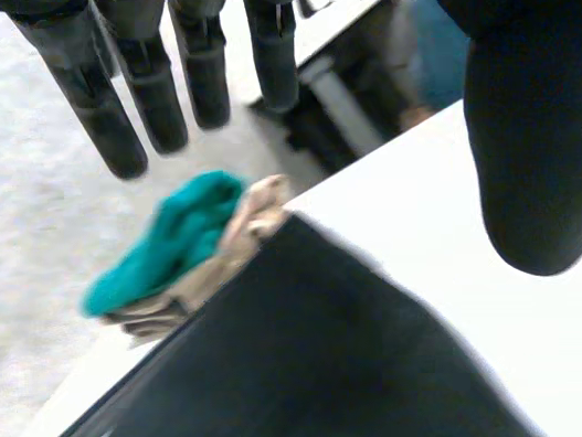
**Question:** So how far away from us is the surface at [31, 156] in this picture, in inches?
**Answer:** 32.8 inches from the camera.

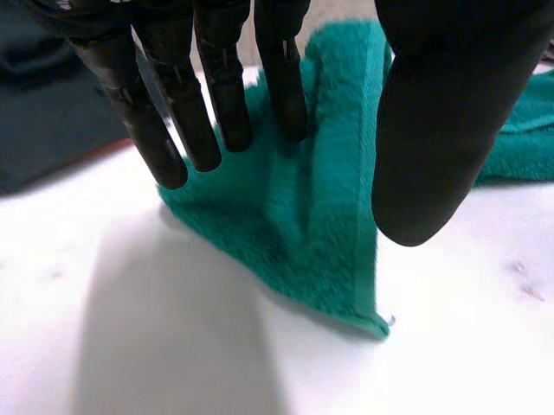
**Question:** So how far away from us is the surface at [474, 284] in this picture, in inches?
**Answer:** 6.0 inches from the camera.

